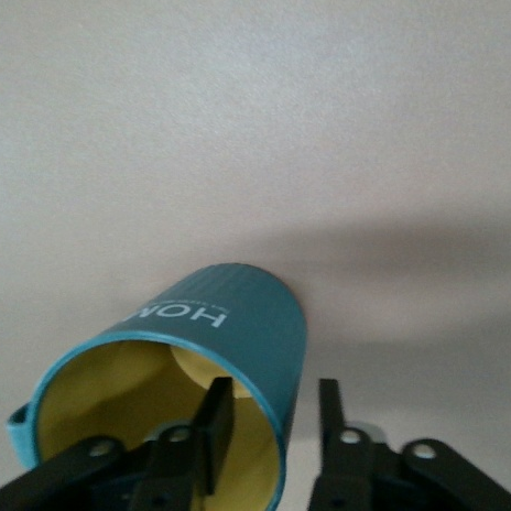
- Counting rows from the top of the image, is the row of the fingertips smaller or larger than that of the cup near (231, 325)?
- Larger
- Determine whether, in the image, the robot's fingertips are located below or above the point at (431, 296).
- Below
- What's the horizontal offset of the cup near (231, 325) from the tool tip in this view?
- Left: 1.6cm
